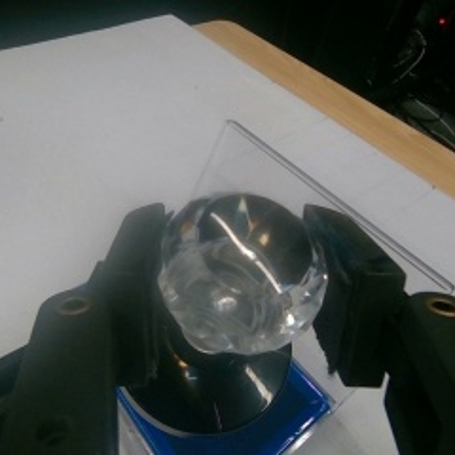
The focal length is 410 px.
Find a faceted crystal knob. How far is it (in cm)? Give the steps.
Location: (243, 268)
Edges: (242, 194), (242, 353)
Span in pixels = 353 - 194 = 159 px
True span ≈ 3.5 cm
Distance = focal length * true span / span in pixels = 410 * 3.5 / 159 = 9.0 cm
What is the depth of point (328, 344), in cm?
8.8
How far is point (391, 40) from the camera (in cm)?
151.8
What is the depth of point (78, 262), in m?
0.27
